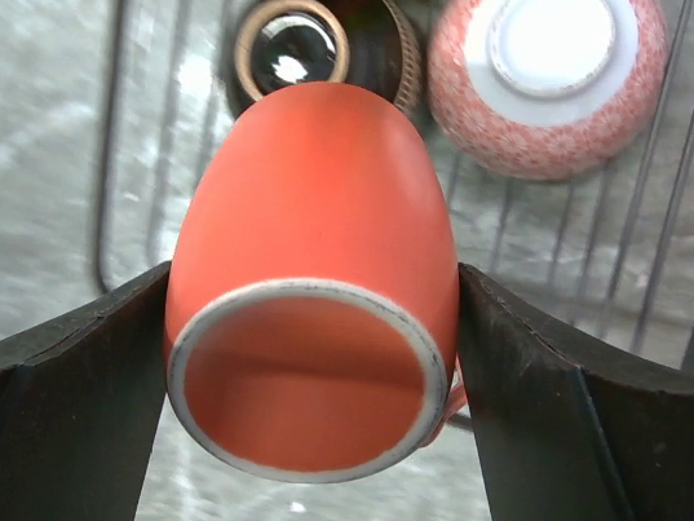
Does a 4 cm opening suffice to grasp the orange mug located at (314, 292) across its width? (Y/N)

N

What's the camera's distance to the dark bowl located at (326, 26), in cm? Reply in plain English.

From the viewpoint of this photo, the dark bowl located at (326, 26) is 22.8 cm away.

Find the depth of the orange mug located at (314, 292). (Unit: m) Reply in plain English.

The distance from the camera to the orange mug located at (314, 292) is 0.094 m.

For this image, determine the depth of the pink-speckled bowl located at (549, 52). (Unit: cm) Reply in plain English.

In camera coordinates, the pink-speckled bowl located at (549, 52) has a depth of 20.8 cm.

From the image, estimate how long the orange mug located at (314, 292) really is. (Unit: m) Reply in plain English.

The estimated length of the orange mug located at (314, 292) is 0.113 m.

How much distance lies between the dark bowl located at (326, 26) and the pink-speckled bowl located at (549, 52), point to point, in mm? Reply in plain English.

The distance from the dark bowl located at (326, 26) to the pink-speckled bowl located at (549, 52) is 96 mm.

